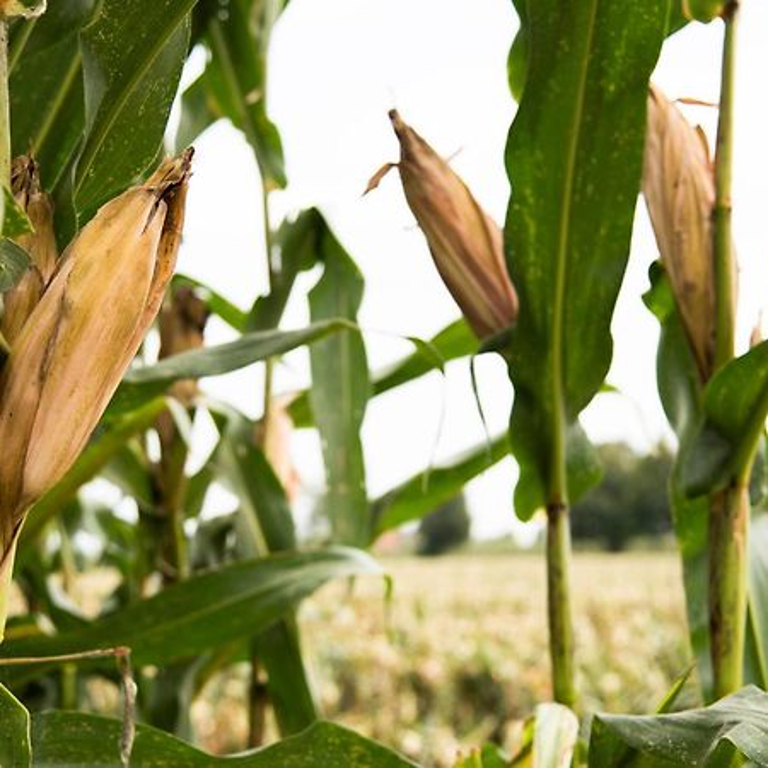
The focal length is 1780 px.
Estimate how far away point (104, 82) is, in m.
1.315
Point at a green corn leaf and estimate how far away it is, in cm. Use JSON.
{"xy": [340, 393], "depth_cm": 189.4}
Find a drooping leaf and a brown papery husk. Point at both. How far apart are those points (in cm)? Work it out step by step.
Drooping leaf: at (685, 424), depth ≈ 158.1 cm
Brown papery husk: at (456, 234), depth ≈ 151.5 cm
Gap in the image plane ≈ 26.2 cm
Depth gap = 158.1 - 151.5 = 6.6 cm
Total distance = √(gap in the image plane² + depth gap²) = √(26.2² + 6.6²) = 27.0 cm
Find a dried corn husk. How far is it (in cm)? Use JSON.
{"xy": [685, 221], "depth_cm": 152.0}
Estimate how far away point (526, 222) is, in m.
1.500
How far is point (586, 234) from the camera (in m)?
1.509
